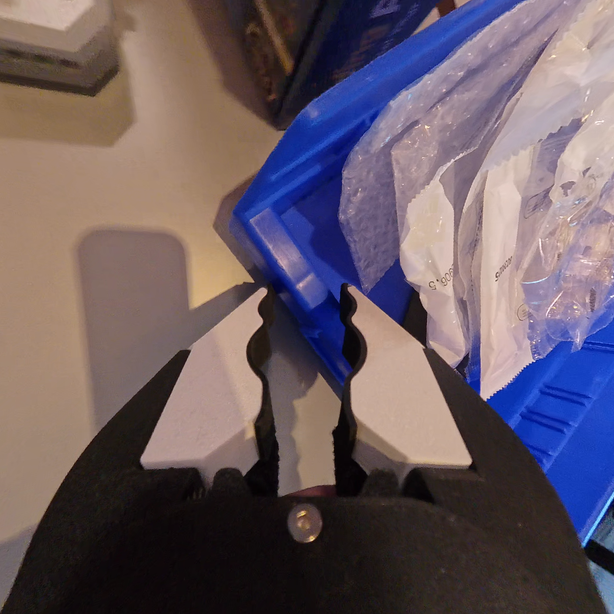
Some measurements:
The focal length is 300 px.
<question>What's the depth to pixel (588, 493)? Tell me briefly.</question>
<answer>About 14.7 centimeters.</answer>
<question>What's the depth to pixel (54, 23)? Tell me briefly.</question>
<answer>About 11.0 centimeters.</answer>
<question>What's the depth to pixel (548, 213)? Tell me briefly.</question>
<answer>About 12.6 centimeters.</answer>
